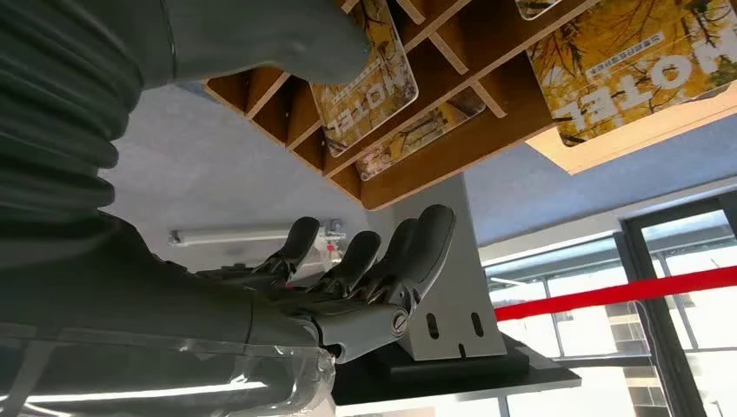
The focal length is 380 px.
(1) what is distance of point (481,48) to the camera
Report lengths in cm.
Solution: 13.5
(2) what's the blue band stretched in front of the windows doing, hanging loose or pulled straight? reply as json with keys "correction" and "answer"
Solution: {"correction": "the band is red, not blue", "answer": "it looks pulled straight"}
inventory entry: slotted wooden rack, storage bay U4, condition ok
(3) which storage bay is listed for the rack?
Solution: bay U4
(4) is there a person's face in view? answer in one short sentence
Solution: no, there's no face in view.
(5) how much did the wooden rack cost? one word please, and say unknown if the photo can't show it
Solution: unknown
